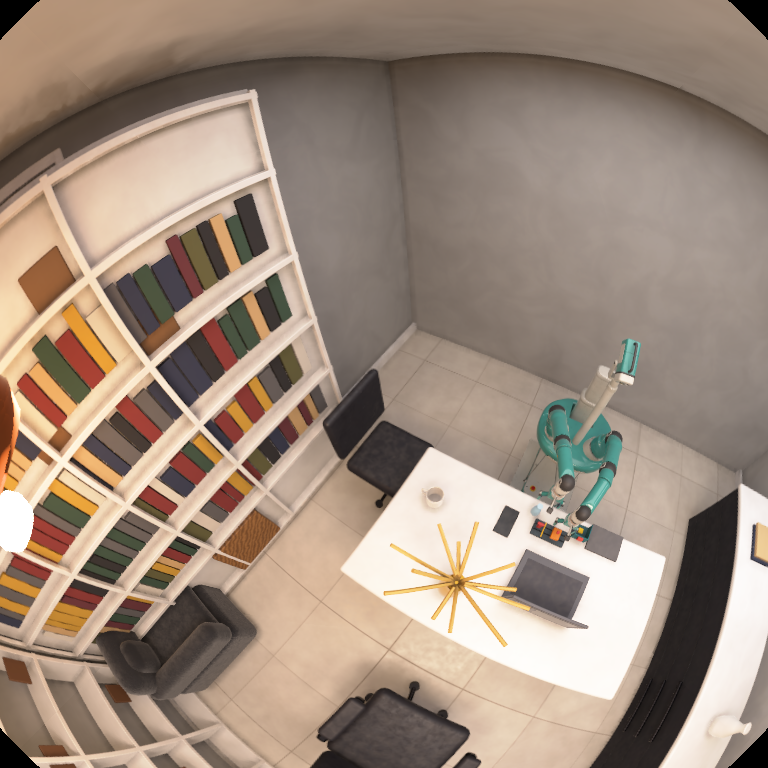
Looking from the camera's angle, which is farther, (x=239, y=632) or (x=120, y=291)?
(x=239, y=632)

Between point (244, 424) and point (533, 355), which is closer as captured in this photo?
point (244, 424)

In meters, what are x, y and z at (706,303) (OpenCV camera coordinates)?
(2.369, -0.591, 1.339)

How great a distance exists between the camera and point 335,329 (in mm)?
2477

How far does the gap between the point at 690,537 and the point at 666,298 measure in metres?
1.99

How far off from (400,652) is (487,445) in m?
1.79

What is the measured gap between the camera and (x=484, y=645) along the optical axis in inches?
39.79

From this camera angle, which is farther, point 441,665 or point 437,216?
point 437,216

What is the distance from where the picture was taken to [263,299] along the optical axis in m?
1.37

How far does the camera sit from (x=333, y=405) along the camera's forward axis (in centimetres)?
226.4

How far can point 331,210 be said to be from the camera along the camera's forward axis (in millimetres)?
1891

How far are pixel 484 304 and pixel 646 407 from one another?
1939 millimetres

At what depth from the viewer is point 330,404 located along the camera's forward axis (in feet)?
7.30

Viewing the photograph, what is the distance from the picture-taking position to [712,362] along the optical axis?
4.978 feet

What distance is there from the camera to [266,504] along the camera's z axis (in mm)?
2004

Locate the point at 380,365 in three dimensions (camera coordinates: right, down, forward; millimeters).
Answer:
(-36, -192, 3216)

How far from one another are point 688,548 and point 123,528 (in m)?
3.88

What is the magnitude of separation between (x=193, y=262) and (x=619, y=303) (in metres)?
2.75

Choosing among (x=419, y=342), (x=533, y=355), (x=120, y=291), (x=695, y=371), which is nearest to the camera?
(x=120, y=291)

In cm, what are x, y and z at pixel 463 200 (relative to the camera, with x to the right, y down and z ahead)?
(64.3, -148.4, 215.7)

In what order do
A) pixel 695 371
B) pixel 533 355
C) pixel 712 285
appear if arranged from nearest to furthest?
pixel 712 285
pixel 695 371
pixel 533 355

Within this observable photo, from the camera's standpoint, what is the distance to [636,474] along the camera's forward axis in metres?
2.08

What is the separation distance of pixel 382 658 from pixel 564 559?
4.479ft
